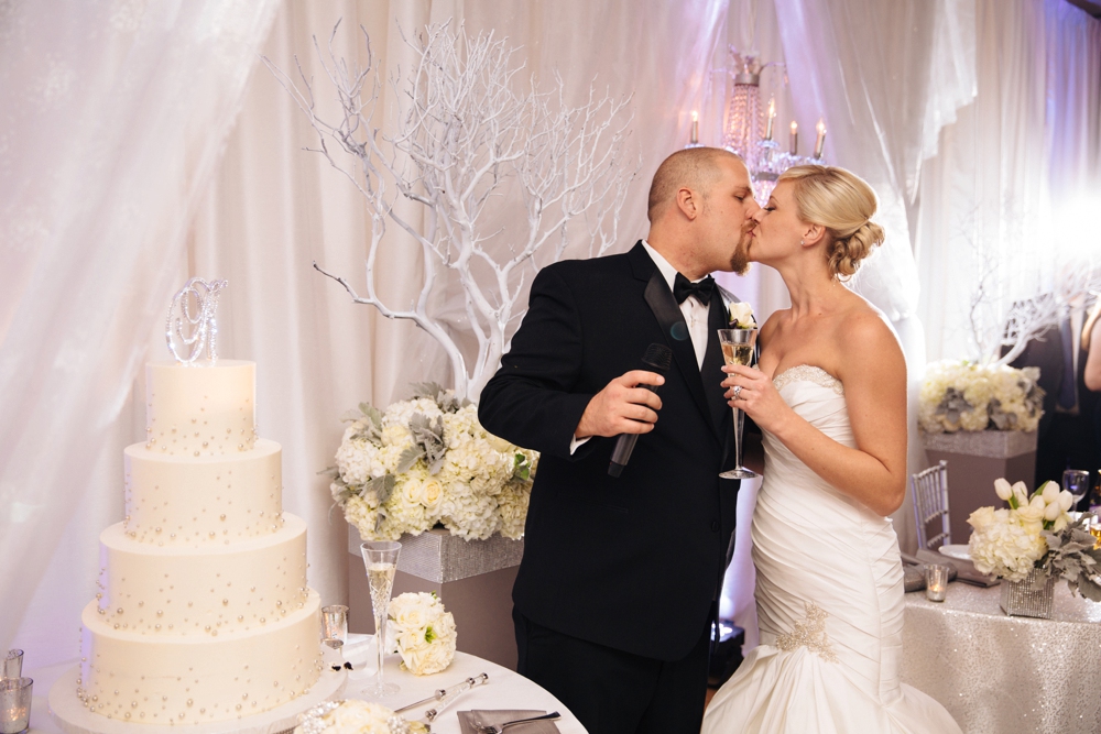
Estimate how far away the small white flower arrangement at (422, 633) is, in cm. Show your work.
Edges: (422, 591), (422, 675)
Actual size: about 18.9 cm
Size in the image = 675 - 591 = 84 px
Focal length: about 920 px
Depth = focal length * actual size / size in the image = 920 * 18.9 / 84 = 207.0 cm
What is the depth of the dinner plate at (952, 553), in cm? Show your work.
Edges: (937, 549), (969, 552)
Actual size: about 12.9 cm
Size in the image = sqrt((969 - 937)^2 + (552 - 549)^2) = 32 px
Depth = focal length * actual size / size in the image = 920 * 12.9 / 32 = 370.9 cm
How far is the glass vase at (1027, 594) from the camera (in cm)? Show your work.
Edges: (1000, 592), (1053, 592)
Actual size: about 17.9 cm
Size in the image = 1053 - 1000 = 53 px
Depth = focal length * actual size / size in the image = 920 * 17.9 / 53 = 310.7 cm
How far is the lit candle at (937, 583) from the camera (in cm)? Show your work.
Edges: (937, 563), (937, 601)
Actual size: about 13.5 cm
Size in the image = 601 - 563 = 38 px
Depth = focal length * actual size / size in the image = 920 * 13.5 / 38 = 326.8 cm
